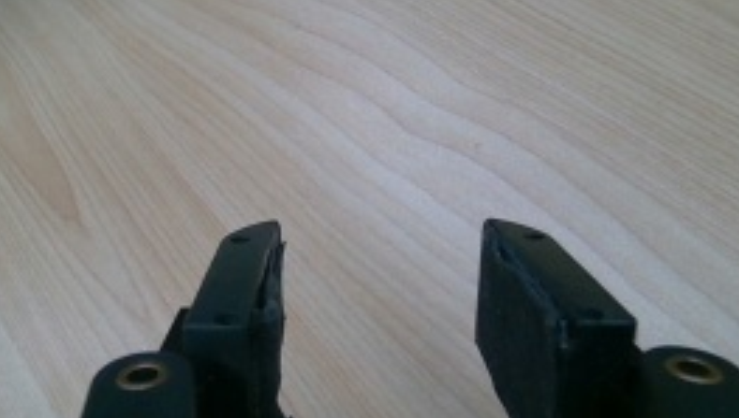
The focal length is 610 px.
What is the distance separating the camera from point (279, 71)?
23.5 centimetres

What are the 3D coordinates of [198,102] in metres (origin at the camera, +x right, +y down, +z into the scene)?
(-0.066, -0.041, 0.232)

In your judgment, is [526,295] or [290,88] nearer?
[526,295]

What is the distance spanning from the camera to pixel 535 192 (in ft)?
0.648

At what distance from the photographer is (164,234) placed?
20.5 centimetres

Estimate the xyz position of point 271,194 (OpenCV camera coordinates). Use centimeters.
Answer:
(-3.4, -0.5, 20.7)

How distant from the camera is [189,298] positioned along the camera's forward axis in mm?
192

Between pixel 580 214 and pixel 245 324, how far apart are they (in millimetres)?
144

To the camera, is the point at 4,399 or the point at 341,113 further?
the point at 341,113

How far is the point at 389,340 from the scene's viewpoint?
0.178 metres

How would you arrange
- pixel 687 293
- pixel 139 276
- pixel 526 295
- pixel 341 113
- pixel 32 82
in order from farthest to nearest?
pixel 32 82 → pixel 341 113 → pixel 139 276 → pixel 687 293 → pixel 526 295

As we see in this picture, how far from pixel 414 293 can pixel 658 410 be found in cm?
12.1

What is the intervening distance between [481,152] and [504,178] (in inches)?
0.48

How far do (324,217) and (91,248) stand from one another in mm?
82

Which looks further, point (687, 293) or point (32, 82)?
point (32, 82)

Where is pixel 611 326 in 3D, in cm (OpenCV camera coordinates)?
(2.7, 1.4, 7.1)

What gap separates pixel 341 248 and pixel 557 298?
0.123 meters

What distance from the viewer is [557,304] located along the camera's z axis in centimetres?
7.5

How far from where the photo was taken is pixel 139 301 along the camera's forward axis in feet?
0.633

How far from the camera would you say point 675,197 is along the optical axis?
191 millimetres

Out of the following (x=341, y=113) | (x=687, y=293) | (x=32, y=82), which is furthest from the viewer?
(x=32, y=82)

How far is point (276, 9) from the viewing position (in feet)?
0.825

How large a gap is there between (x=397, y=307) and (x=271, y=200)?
0.190ft
